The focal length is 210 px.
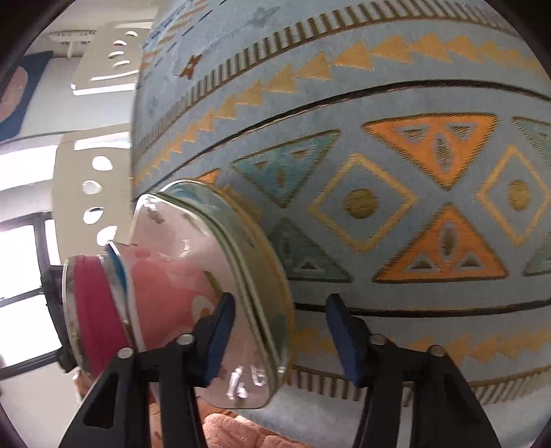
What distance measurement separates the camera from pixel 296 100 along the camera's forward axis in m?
0.118

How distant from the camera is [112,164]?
1.156 ft

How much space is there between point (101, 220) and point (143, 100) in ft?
0.967

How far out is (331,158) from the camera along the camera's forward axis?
4.41 inches

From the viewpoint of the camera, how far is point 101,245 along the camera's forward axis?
367 mm

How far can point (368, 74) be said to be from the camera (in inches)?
3.35

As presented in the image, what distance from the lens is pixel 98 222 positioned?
357 mm

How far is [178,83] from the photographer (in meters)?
0.182

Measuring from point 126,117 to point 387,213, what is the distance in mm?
706

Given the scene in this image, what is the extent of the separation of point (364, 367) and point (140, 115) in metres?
0.375

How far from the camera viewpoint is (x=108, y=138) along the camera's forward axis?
0.335m

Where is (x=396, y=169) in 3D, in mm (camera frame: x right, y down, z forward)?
(61, -38, 92)

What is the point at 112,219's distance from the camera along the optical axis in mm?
373

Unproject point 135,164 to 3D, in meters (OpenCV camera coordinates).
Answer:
(-0.223, -0.123, 0.261)

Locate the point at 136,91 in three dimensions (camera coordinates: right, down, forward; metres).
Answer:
(-0.236, -0.255, 0.225)
